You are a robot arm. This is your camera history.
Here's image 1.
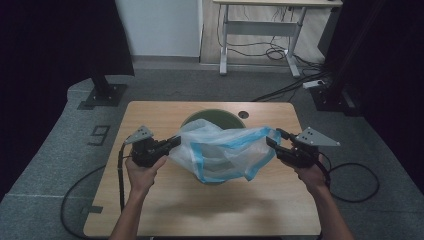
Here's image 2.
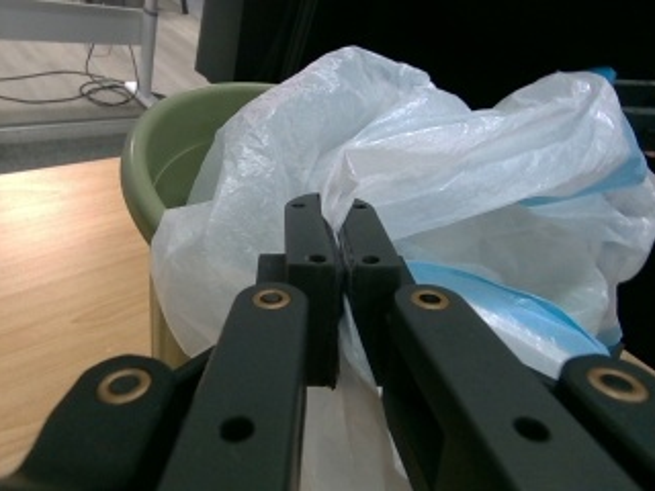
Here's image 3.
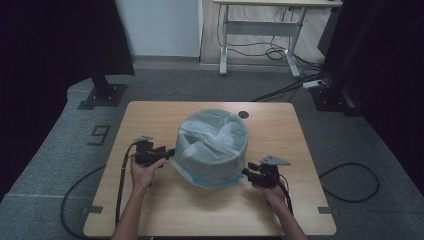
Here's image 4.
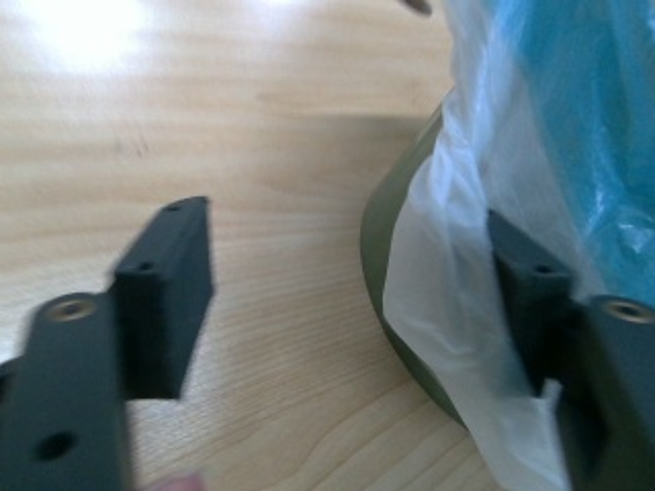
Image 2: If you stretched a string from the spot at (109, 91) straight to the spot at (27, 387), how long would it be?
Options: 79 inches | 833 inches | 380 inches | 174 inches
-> 79 inches
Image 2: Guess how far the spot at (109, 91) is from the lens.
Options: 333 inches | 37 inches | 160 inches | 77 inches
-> 77 inches
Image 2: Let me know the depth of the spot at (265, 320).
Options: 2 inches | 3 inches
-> 3 inches
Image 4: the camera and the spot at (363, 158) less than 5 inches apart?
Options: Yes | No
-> No
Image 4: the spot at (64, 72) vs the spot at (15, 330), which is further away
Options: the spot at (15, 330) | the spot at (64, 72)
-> the spot at (64, 72)
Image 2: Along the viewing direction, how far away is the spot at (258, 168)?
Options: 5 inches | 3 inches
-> 5 inches
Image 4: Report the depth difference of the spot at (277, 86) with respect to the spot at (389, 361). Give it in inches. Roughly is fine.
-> 2 inches
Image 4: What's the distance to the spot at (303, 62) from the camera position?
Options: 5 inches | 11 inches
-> 11 inches
